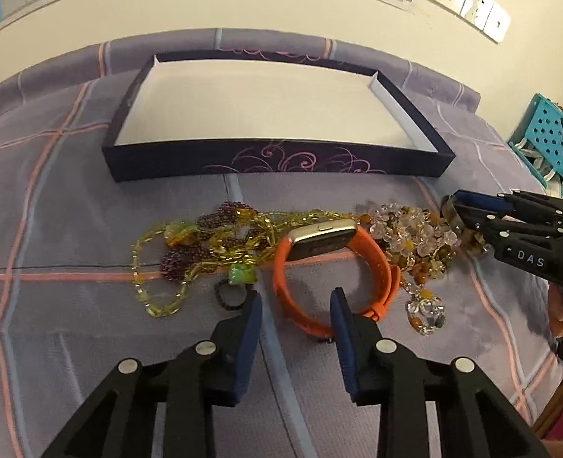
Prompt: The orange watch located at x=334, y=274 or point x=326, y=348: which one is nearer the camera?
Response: The nearer one is point x=326, y=348.

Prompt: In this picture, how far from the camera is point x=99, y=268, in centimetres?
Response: It's about 12.5 centimetres away.

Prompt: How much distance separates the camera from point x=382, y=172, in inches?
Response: It's roughly 8.4 inches from the lens.

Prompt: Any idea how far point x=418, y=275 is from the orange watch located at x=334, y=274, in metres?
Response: I'd say 0.058 metres.

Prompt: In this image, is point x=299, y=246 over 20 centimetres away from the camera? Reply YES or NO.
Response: NO

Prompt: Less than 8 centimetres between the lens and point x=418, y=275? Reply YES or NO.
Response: NO

